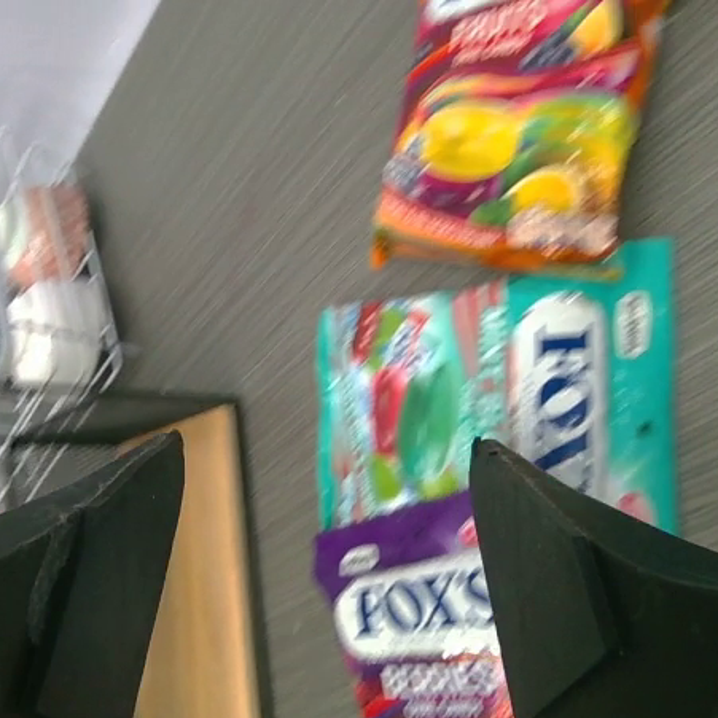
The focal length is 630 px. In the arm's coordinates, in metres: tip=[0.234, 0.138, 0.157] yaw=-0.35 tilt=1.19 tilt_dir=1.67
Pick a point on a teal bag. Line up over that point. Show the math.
Teal bag: at (545, 365)
Where the gripper would land: (563, 457)
Offset right in the picture ≈ -0.006 m
Offset up in the picture ≈ 0.035 m
Picture right, in the arm's axes = (cos(yaw), sin(yaw)) = (cos(-0.35), sin(-0.35)) = (0.939, -0.343)
Picture up, in the arm's axes = (-sin(yaw), cos(yaw)) = (0.343, 0.939)
Move = offset right × picture right + offset up × picture up = -0.006 × (0.939, -0.343) + 0.035 × (0.343, 0.939) = (0.006, 0.035) m
New position = tip + move = (0.234, 0.138) + (0.006, 0.035) = (0.240, 0.173) m
Length of the move = √(0.006² + 0.035²) = 0.036 m
Already lined up (within 0.02 m)? 0.036 ≥ 0.02, so no
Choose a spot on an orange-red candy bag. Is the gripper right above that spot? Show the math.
Orange-red candy bag: at (524, 88)
Where the gripper would land: (563, 457)
Offset right in the picture ≈ 0.001 m
Offset up in the picture ≈ 0.138 m
Picture right, in the arm's axes = (cos(yaw), sin(yaw)) = (cos(-0.35), sin(-0.35)) = (0.939, -0.343)
Picture up, in the arm's axes = (-sin(yaw), cos(yaw)) = (0.343, 0.939)
Move = offset right × picture right + offset up × picture up = 0.001 × (0.939, -0.343) + 0.138 × (0.343, 0.939) = (0.048, 0.129) m
New position = tip + move = (0.234, 0.138) + (0.048, 0.129) = (0.282, 0.267) m
Length of the move = √(0.048² + 0.129²) = 0.138 m
Lined up (within 0.02 m)? 0.138 ≥ 0.02, so no
